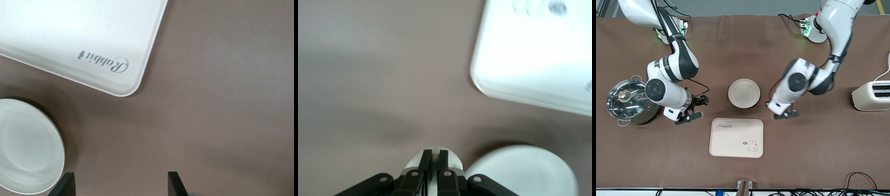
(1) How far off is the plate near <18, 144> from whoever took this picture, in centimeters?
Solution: It's roughly 39.5 cm from the lens.
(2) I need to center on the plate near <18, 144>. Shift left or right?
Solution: Left, no doubt.
